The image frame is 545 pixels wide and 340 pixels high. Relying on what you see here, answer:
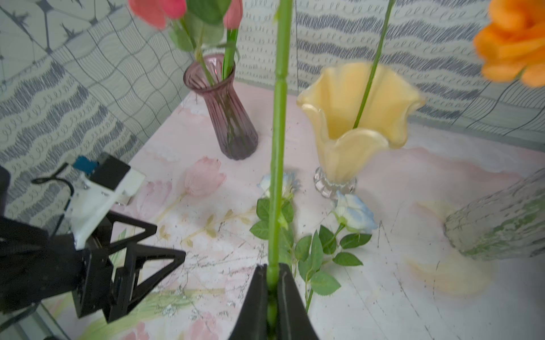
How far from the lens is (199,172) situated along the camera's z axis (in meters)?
0.50

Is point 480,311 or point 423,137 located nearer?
point 480,311

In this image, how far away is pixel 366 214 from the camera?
13.19 inches

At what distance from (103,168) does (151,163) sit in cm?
37.2

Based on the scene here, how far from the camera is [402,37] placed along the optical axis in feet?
1.28

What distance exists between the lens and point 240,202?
0.45 m

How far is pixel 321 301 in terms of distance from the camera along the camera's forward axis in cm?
33.3

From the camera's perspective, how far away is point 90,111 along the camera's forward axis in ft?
1.58

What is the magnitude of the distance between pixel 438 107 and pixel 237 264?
57.6cm

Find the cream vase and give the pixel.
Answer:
(339, 152)

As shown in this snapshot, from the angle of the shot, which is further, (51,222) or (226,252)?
(51,222)

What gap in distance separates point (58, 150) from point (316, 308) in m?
0.65

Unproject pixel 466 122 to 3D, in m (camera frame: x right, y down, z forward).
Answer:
(0.475, -0.098, 0.460)

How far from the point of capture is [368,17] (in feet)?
1.29

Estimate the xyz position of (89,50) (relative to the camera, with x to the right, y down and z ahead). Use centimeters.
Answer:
(-42.3, -25.3, 44.6)

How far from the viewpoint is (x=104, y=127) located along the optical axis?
52.0 cm

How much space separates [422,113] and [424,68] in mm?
120

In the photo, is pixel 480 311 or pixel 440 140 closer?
pixel 480 311
